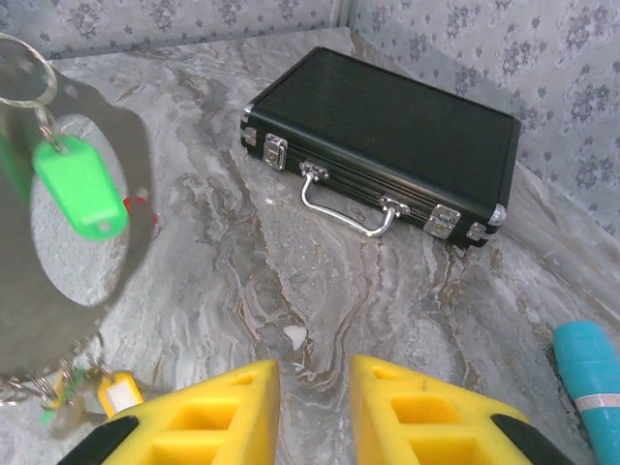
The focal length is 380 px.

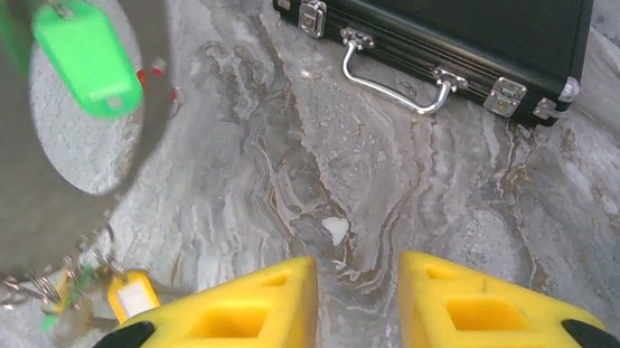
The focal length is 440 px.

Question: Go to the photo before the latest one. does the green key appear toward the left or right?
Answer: left

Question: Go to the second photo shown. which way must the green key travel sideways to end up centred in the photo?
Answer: right

